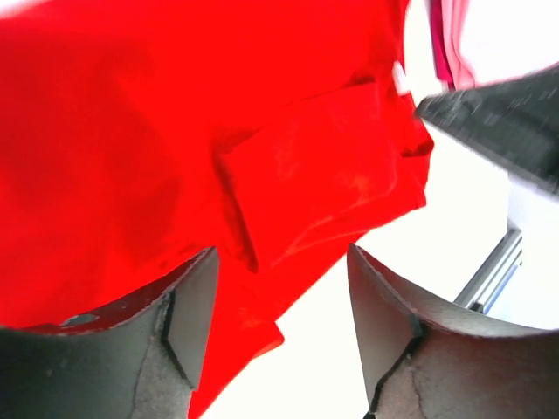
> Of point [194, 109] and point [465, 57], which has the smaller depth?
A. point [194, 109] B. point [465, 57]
A
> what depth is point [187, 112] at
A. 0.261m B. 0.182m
B
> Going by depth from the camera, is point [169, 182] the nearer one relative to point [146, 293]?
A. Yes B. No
B
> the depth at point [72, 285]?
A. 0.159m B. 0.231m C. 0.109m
A
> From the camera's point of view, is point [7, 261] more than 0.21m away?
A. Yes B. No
B
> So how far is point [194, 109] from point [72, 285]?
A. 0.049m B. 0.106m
B
